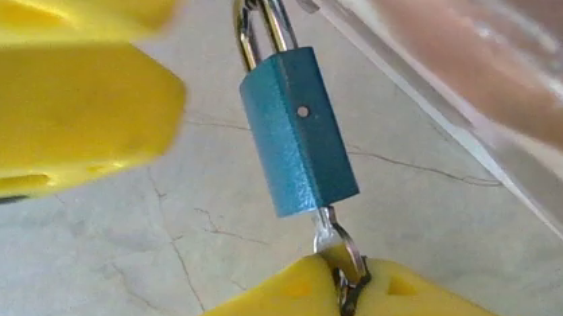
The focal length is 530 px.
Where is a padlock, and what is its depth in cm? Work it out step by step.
Position in the image: (283, 92)
Opposite edges: (242, 100), (321, 75)
Size in the image = √((321 − 242)² + (100 − 75)²) = 83 px
True size ≈ 1.5 cm
Distance = focal length × true size / size in the image = 530 × 1.5 / 83 = 9.6 cm
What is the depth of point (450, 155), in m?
0.119
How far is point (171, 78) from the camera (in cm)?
10.2
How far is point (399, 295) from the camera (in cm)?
8.0
